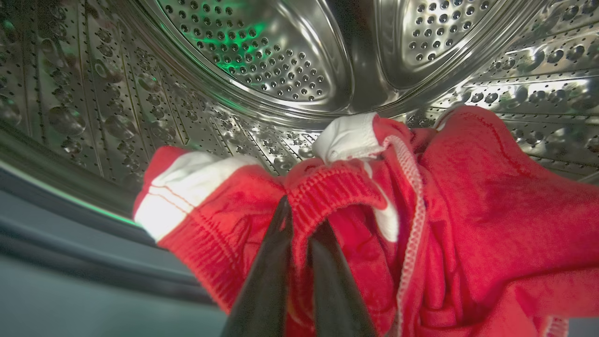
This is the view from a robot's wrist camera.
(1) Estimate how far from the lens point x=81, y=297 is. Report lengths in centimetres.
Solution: About 10.2 cm.
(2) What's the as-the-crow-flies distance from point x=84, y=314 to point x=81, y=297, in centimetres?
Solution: About 0.8 cm.
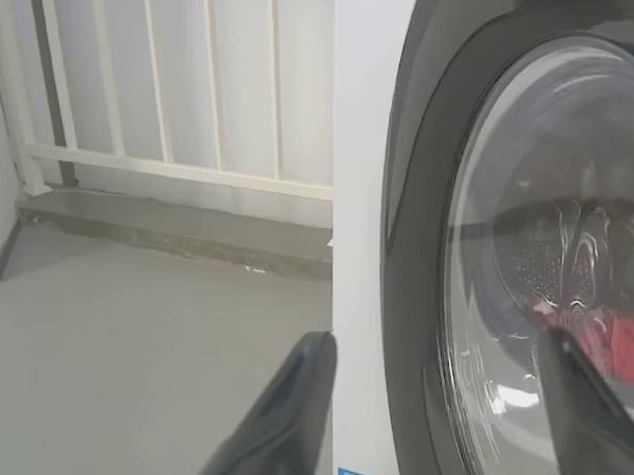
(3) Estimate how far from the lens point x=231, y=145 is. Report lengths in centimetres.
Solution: About 166.1 cm.
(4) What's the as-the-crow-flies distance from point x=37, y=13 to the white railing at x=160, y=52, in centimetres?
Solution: About 42.6 cm.
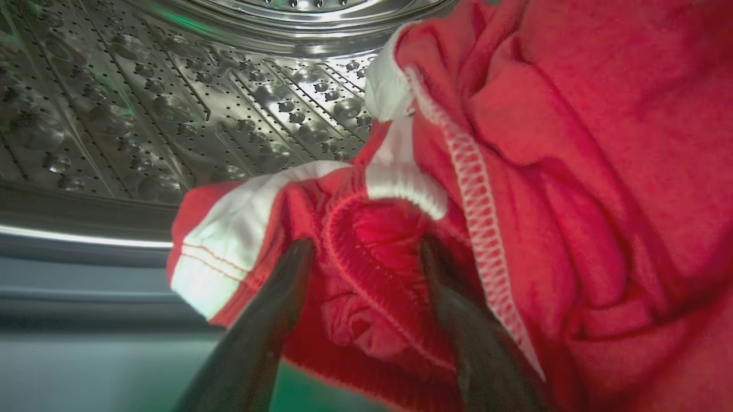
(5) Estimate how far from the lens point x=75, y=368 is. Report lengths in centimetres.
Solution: About 8.7 cm.
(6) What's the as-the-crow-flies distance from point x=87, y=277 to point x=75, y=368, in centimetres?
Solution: About 3.2 cm.
